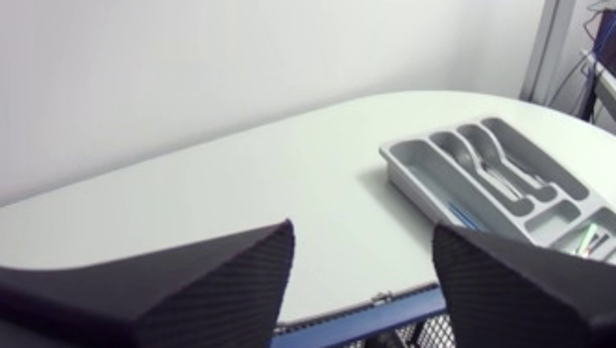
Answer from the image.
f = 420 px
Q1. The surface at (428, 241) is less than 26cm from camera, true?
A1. No.

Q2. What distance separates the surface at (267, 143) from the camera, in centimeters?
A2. 76.3cm.

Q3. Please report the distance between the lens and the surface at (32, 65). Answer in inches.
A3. 20.8in.

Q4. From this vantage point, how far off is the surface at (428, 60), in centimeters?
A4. 98.3cm.

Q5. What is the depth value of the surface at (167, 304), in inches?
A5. 2.1in.

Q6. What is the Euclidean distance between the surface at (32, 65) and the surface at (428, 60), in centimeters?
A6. 86.7cm.

